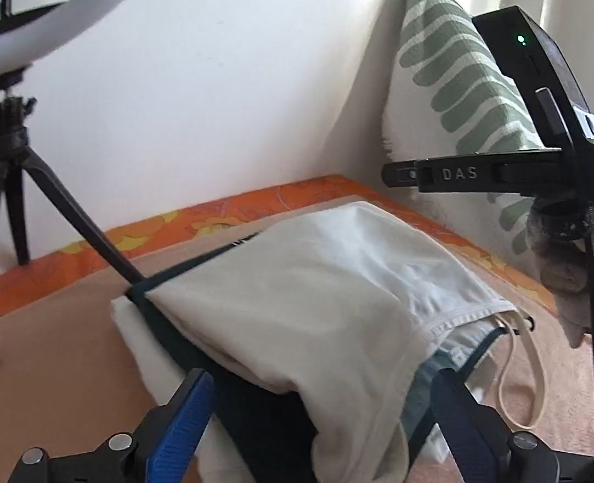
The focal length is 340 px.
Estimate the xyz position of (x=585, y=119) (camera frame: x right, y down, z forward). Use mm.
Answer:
(137, -66, 111)

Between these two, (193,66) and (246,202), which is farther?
(246,202)

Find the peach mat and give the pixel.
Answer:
(27, 411)

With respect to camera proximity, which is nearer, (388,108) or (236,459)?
(236,459)

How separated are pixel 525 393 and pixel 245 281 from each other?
0.239m

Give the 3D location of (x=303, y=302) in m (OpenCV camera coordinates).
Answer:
(0.003, 0.033, 0.180)

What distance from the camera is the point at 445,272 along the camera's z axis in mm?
253

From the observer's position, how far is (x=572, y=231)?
120 mm

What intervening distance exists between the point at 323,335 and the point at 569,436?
231 millimetres

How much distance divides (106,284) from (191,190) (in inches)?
7.67

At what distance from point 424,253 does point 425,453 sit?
6.64 inches

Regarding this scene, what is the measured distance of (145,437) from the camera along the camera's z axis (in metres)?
0.068

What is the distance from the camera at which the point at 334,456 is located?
11.0 cm

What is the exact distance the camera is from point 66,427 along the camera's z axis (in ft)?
0.506

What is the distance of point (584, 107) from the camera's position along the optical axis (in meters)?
0.114

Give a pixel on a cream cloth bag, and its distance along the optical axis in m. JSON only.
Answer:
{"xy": [329, 302], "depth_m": 0.181}

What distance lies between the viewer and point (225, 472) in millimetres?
118

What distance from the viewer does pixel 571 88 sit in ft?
0.373

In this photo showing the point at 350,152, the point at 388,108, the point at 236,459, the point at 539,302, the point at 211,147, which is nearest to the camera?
the point at 236,459
